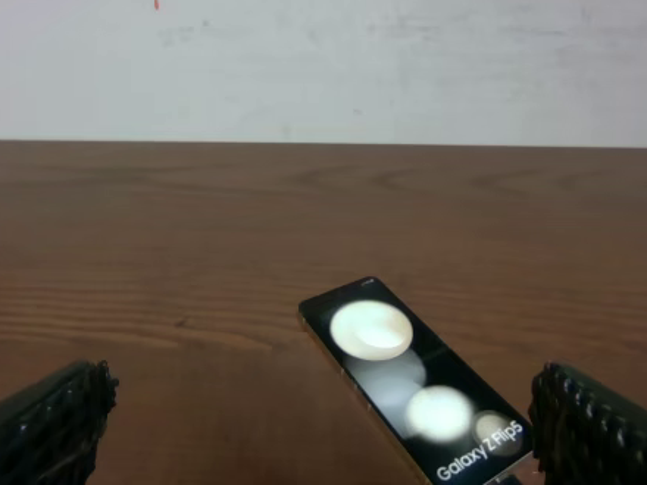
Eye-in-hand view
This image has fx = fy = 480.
Whether the phone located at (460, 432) is to the gripper's right.
Yes
How big a vertical shift, in the end effector's frame, aims the gripper at the phone?
14.4 cm down
Forward gap along the gripper's axis between gripper tips and the phone?
11.0 cm
